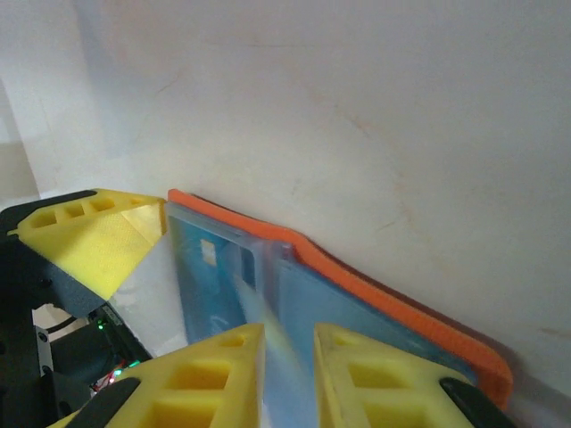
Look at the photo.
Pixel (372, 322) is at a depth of 0.098 m.
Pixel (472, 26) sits 0.066 m from the camera.
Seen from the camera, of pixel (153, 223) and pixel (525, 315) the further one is pixel (153, 223).
